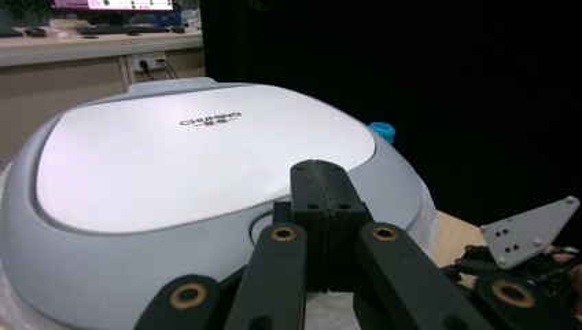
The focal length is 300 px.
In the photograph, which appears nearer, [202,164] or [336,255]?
[336,255]

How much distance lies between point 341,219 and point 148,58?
5.606 feet

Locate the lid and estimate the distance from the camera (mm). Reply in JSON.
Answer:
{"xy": [199, 158], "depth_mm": 141}

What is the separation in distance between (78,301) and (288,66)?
1199 mm

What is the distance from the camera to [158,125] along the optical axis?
0.573 feet

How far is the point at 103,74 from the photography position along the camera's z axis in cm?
139.3

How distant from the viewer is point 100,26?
1.576 meters

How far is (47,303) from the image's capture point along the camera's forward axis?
0.090m

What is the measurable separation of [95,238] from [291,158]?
8.6 centimetres

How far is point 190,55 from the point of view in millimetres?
1674

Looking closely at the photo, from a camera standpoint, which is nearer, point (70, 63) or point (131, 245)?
point (131, 245)

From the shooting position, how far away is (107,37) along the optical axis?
1398 millimetres

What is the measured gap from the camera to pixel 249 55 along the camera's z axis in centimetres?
136.9

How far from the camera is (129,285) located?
78 mm

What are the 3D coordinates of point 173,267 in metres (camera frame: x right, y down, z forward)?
(-0.031, 0.027, 0.078)

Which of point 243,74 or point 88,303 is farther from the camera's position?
point 243,74

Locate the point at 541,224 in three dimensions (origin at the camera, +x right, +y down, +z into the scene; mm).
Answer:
(232, 55, 274)

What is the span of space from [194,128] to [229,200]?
88mm
